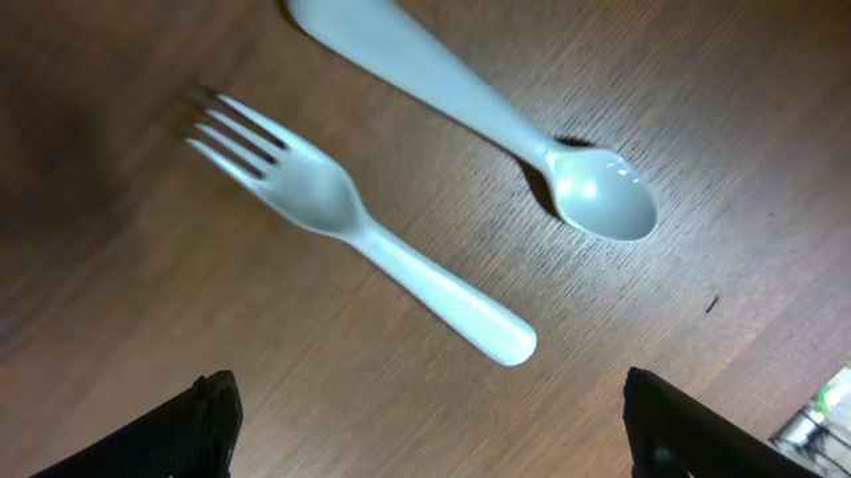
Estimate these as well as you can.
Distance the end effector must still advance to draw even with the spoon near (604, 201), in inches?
Approx. 3.6 inches.
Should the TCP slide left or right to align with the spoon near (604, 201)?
Right.
